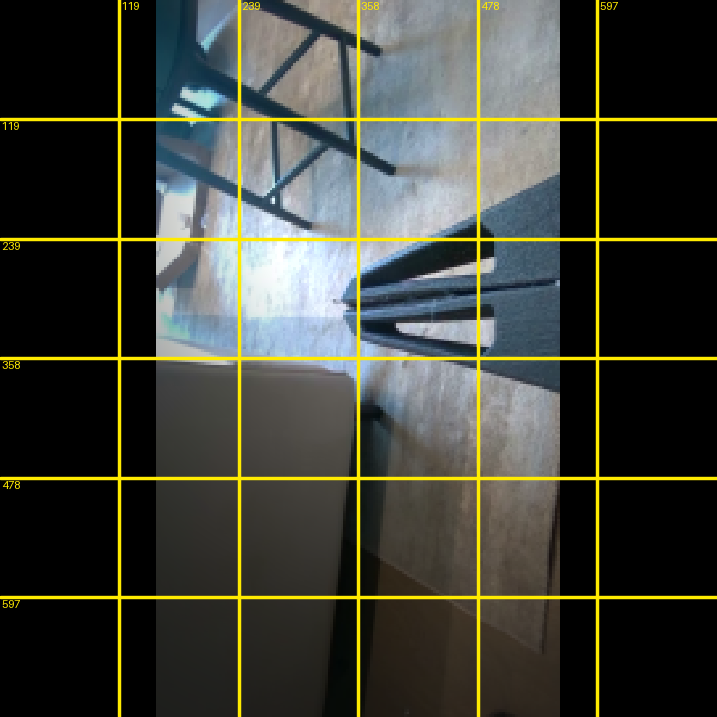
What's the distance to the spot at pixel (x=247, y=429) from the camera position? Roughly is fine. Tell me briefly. Around 77 centimetres.
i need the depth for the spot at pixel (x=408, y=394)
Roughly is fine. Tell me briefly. Close to 101 centimetres.
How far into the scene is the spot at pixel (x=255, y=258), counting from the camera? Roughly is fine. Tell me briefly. Close to 159 centimetres.
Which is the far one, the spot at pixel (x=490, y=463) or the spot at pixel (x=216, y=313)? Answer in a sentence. The spot at pixel (x=216, y=313) is the farther one.
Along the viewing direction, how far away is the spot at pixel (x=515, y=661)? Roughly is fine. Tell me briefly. About 80 centimetres.
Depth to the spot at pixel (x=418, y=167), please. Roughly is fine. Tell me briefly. Approximately 102 centimetres.
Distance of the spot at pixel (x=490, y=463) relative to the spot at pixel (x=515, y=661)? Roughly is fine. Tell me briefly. About 35 centimetres.
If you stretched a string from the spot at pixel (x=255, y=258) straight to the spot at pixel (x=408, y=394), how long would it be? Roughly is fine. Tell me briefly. 89 centimetres
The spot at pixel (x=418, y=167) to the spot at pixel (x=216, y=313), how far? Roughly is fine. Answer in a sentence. They're about 110 centimetres apart.
